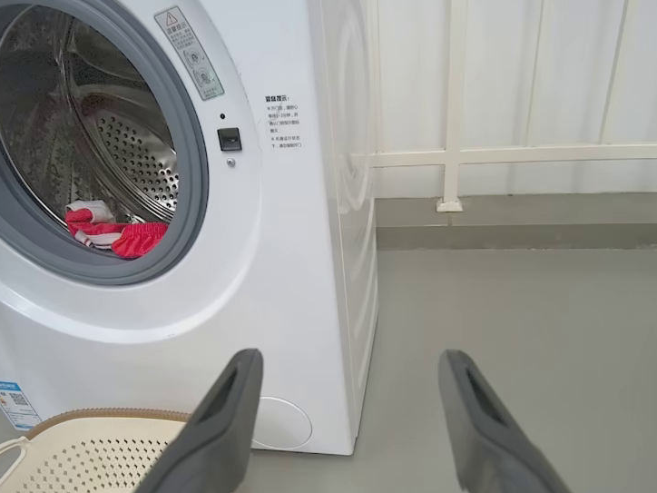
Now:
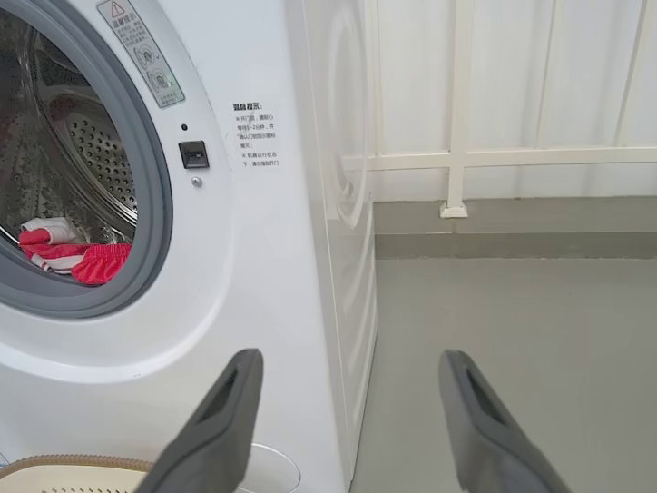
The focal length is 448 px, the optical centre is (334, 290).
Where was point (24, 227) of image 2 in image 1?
[69, 207]
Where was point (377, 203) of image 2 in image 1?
[377, 199]
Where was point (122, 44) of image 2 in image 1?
[173, 48]
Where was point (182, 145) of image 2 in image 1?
[220, 131]
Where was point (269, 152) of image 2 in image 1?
[293, 136]
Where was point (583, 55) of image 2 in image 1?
[570, 60]
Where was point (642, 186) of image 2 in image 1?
[627, 182]
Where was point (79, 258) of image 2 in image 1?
[117, 235]
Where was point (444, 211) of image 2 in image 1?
[440, 205]
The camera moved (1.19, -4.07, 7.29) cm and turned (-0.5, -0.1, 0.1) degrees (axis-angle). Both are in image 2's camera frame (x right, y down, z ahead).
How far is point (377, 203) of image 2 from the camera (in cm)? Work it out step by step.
Same point in image 1: (377, 199)
Lens distortion: small
With the camera's turn undone = (377, 199) rotated by (0.5, 0.1, -0.1) degrees = (378, 195)
Shift in y = 195 − 203 = -8 px, too small to triangulate
Depth ≈ 127.3 cm
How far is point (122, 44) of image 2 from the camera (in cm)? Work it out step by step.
Same point in image 1: (173, 48)
Lens distortion: small
With the camera's turn undone = (173, 48) rotated by (0.5, 0.1, -0.1) degrees = (173, 43)
Shift in x = 173 − 122 = 51 px
Pixels from centre = 173 − 334 = -161 px
Depth = (focal length × move right − pixels from centre × move ahead) ÷ shift = (448 × 1.19 − (-161) × 7.29) ÷ 51 = (533.12 − (-1173.69)) ÷ 51 = 1706.81 ÷ 51 = 33.5 cm
